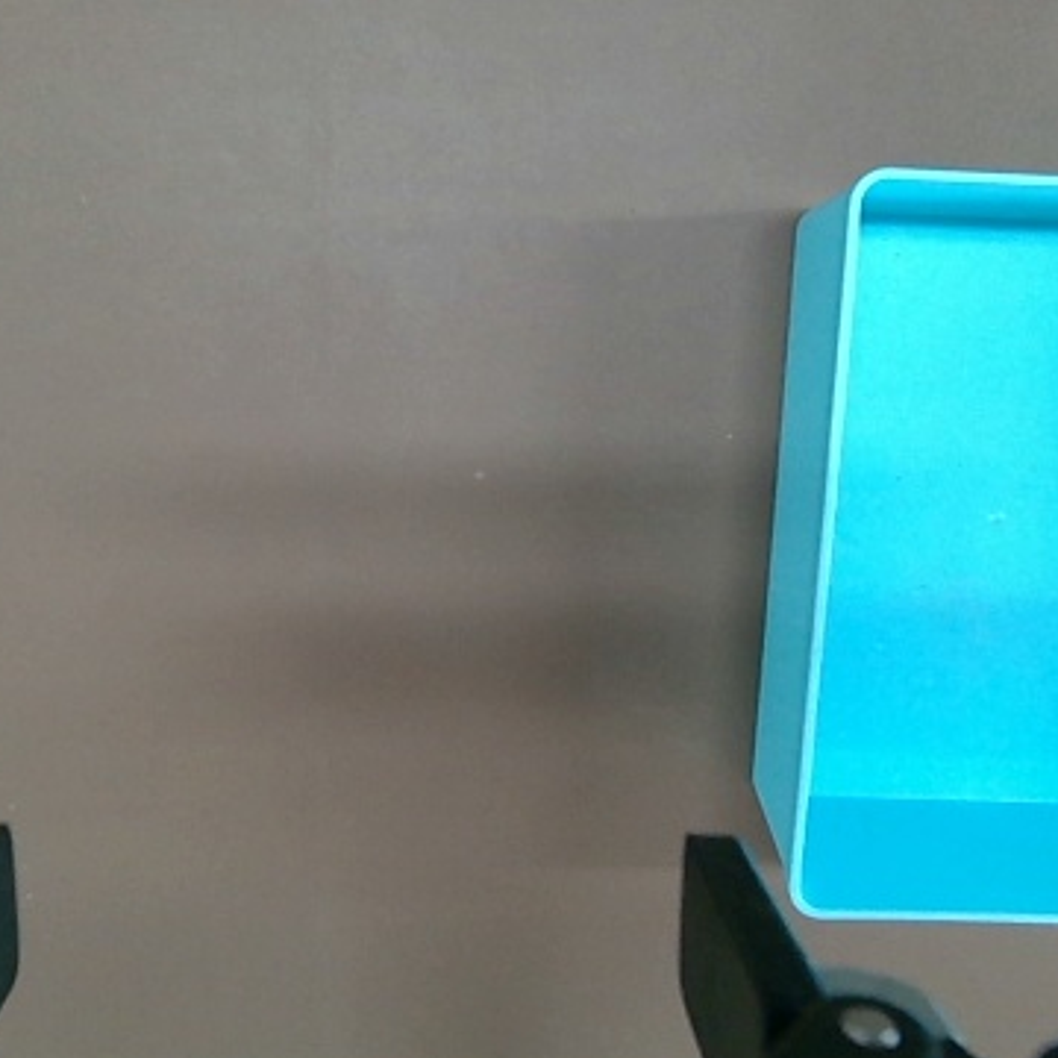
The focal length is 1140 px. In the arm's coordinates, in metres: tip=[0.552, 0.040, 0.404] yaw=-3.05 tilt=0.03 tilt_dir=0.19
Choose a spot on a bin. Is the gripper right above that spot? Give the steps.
Bin: pixel (812, 506)
Spot straight below the gripper: (425, 471)
Error right in the picture ≈ 0.169 m
Error up in the picture ≈ -0.006 m
Picture right, in the arm's axes = (cos(yaw), sin(yaw)) = (cos(-3.05), sin(-3.05)) = (-0.996, -0.091)
Picture up, in the arm's axes = (-sin(yaw), cos(yaw)) = (0.091, -0.996)
Move = error right · picture right + error up · picture up = 0.169 · (-0.996, -0.091) + (-0.006) · (0.091, -0.996) = (-0.169, -0.009) m
New position = tip + move = (0.552, 0.040) + (-0.169, -0.009) = (0.383, 0.031) m
Distance to move = √((-0.169)² + (-0.009)²) = 0.169 m
Lined up (within 0.02 m)? 0.169 ≥ 0.02, so no
